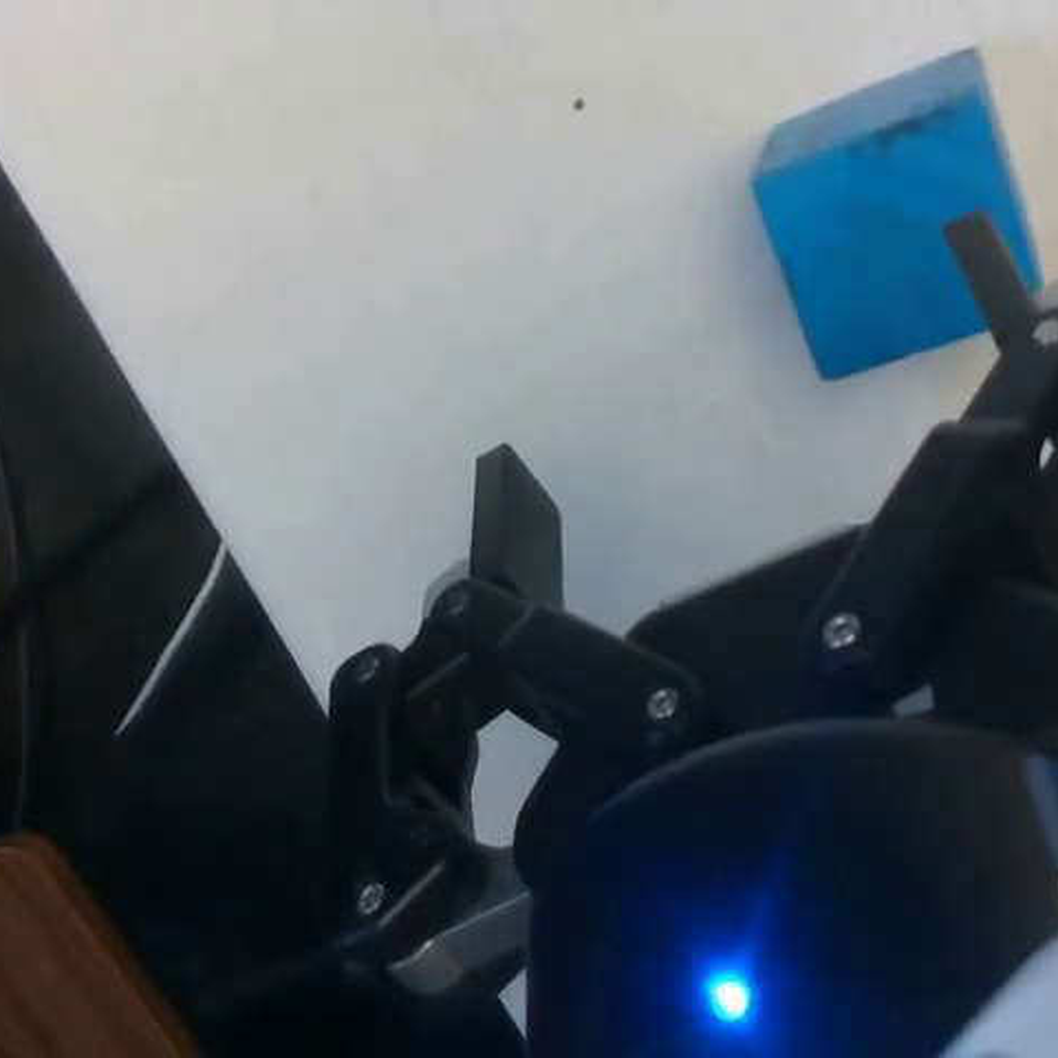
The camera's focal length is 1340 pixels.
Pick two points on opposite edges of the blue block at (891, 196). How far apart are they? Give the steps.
Real span ≈ 6.3 cm
Opposite edges: (857, 93), (940, 344)
Span in the image = sqrt((940 - 857)^2 + (344 - 93)^2) = 264 px
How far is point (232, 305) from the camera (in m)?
0.394
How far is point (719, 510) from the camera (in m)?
0.383
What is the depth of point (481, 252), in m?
0.365
